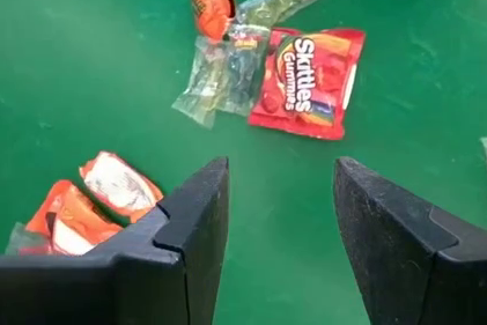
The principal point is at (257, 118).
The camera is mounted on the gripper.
where's the orange packet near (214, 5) relative to the fingertips? xyz in cm, axes x right, y up, z backward

(-4.5, 11.1, -21.1)

Compute the offset of the red pack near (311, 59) from the fingertips (where they meet when closed) in the camera frame, x right, y up, z backward, in cm.

(3.4, 6.2, -19.2)

